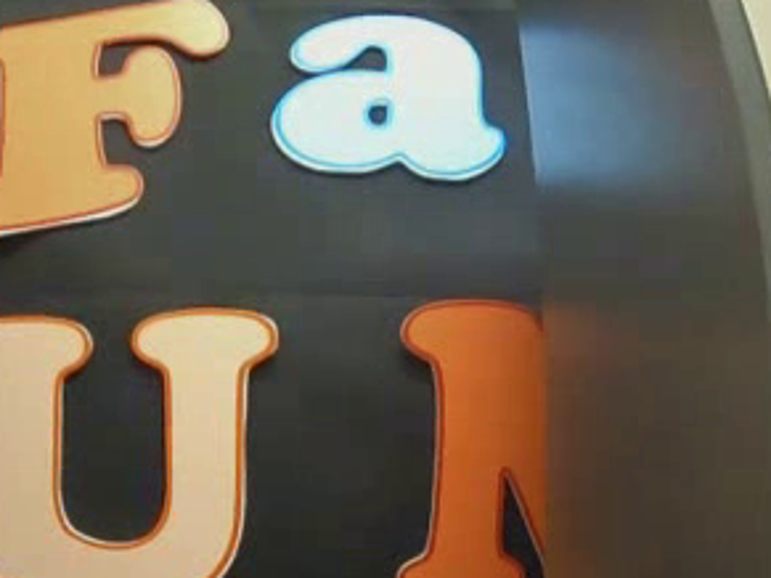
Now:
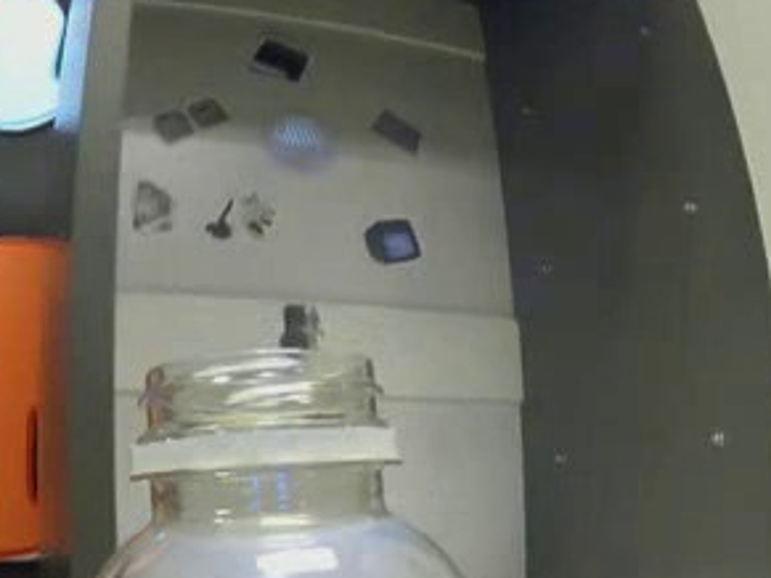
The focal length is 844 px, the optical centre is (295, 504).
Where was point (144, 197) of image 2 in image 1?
hidden
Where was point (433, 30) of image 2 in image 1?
out of view
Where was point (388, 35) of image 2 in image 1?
out of view
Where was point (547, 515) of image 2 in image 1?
out of view
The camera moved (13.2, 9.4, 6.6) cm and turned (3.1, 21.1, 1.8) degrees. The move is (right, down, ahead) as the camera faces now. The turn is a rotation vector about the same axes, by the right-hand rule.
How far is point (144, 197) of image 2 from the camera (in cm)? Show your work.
Same point in image 1: hidden, so can't triangulate
Depth ≈ 55.8 cm
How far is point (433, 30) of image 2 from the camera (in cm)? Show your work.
Same point in image 1: out of view, so can't triangulate
Depth ≈ 64.8 cm
